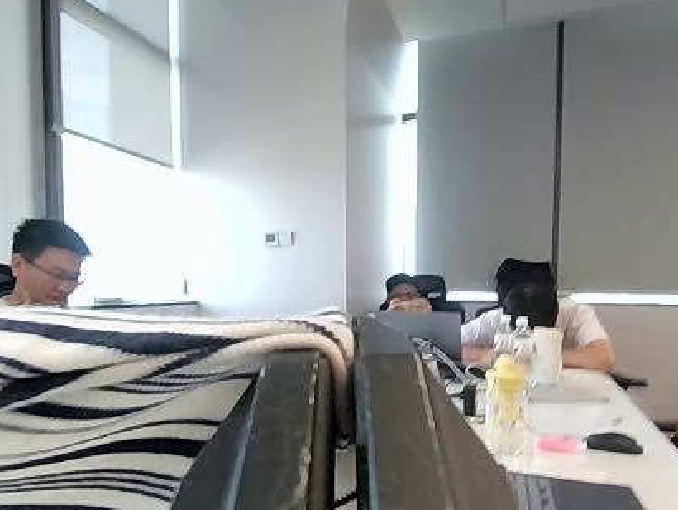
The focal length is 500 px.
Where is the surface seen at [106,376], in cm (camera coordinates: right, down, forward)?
(-4.3, 2.3, 9.2)

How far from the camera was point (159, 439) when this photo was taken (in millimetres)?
95

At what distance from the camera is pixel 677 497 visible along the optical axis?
682mm

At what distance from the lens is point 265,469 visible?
61 mm

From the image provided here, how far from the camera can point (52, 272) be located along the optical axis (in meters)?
1.366

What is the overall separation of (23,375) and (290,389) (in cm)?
5.5

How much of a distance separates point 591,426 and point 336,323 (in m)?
1.126

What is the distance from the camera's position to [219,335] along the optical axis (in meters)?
0.090

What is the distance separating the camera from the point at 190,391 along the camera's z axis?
0.300 ft

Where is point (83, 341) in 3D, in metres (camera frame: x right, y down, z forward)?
(-0.047, 0.016, 0.093)

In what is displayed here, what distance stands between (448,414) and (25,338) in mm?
79

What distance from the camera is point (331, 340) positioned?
0.288ft

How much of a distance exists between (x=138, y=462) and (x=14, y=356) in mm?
30

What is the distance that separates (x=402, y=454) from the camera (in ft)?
0.200

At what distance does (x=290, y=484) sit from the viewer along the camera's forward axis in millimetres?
59

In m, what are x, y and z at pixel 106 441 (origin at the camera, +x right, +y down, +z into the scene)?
(-0.046, 0.037, 0.097)
